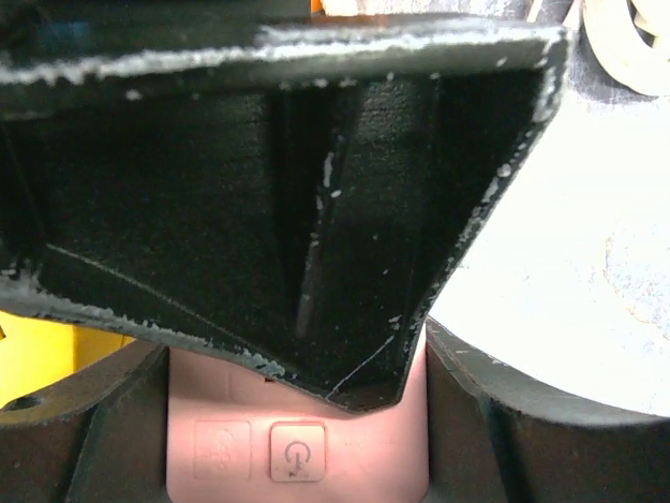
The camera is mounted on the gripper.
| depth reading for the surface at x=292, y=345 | 7.6 centimeters. |
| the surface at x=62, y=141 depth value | 4.6 centimeters. |
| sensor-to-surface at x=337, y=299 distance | 7.3 centimeters. |
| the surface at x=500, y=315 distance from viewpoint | 20.2 centimeters. |
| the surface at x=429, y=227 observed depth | 6.7 centimeters. |
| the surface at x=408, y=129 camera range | 5.7 centimeters. |
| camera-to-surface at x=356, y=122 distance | 5.3 centimeters. |
